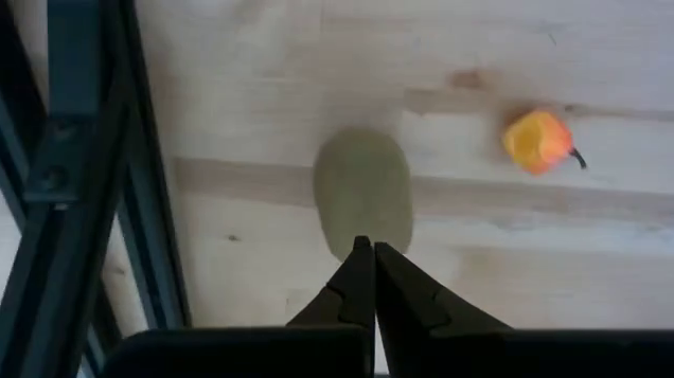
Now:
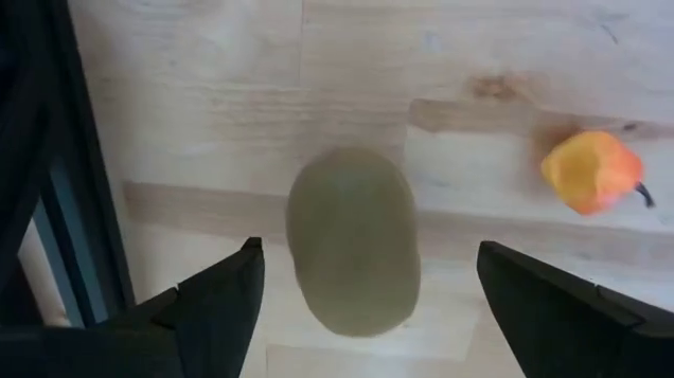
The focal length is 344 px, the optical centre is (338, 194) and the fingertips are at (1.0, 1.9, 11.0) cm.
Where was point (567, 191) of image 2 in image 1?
[520, 157]
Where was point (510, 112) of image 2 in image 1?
[479, 98]
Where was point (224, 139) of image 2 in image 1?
[258, 122]
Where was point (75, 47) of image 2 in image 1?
[141, 53]
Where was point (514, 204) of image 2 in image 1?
[482, 169]
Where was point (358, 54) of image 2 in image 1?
[364, 54]
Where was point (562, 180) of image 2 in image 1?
[516, 149]
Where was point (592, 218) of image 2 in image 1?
[540, 178]
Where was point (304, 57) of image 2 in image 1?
[323, 57]
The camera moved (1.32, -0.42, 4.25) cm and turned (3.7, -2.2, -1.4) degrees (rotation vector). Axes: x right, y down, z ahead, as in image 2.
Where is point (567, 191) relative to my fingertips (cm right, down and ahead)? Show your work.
In image 1: (520, 157)
Lens distortion: small
With the camera's turn undone = (520, 157) rotated by (-3.7, 2.2, 1.4) degrees = (537, 183)
Disparity in x = 537 − 567 = -30 px
Pixels from centre = 537 − 338 = 199 px
Depth = (focal length × move right − pixels from centre × move ahead) / disparity = (344 × 1.32 − 199 × 4.25) / (-30) = (454.08 − 845.75) / (-30) = -391.67 / (-30) = 13.1 cm
Right of the camera = (x − centre x) × depth / focal length = (567 − 338) × 13.1 / 344 = 8.7 cm
Down from the camera = (y − centre y) × depth / focal length = (191 − 194) × 13.1 / 344 = -0.1 cm
From the fingertips = (right, down, depth) − fingertips = (8.7, -0.1, 13.1) − (1.0, 1.9, 11.0) = (7.7, -2.0, 2.1) cm
Between the fingers? no
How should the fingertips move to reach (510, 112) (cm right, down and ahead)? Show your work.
In image 1: (479, 98)
Lens distortion: small
With the camera's turn undone = (479, 98) rotated by (-3.7, 2.2, 1.4) degrees = (494, 124)
Disparity in x = 494 − 510 = -16 px
Pixels from centre = 494 − 338 = 156 px
Depth = (focal length × move right − pixels from centre × move ahead) / disparity = (344 × 1.32 − 156 × 4.25) / (-16) = (454.08 − 663) / (-16) = -208.92 / (-16) = 13.1 cm
Right of the camera = (x − centre x) × depth / focal length = (510 − 338) × 13.1 / 344 = 6.5 cm
Down from the camera = (y − centre y) × depth / focal length = (112 − 194) × 13.1 / 344 = -3.1 cm
From the fingertips = (right, down, depth) − fingertips = (6.5, -3.1, 13.1) − (1.0, 1.9, 11.0) = (5.5, -5.0, 2.1) cm
Between the fingers? no
